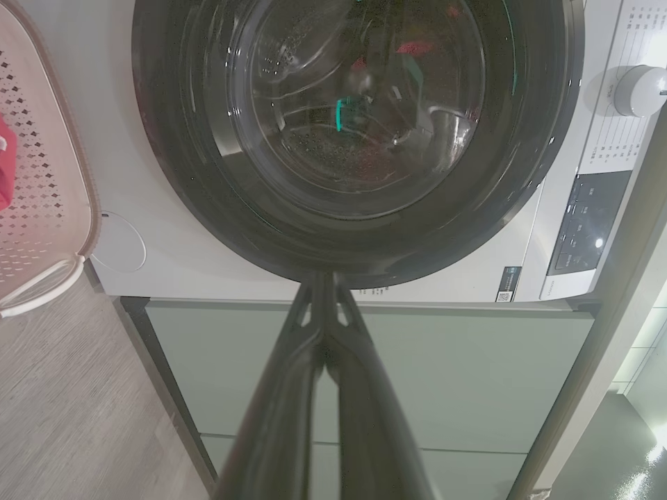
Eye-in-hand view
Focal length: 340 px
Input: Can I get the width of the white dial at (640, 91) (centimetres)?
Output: roughly 5.9 centimetres
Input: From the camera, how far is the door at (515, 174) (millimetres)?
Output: About 408 millimetres from the camera.
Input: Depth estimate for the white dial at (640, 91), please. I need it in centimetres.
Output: Looks like 37.6 centimetres.
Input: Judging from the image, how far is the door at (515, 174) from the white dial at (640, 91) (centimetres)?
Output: Roughly 16.6 centimetres.
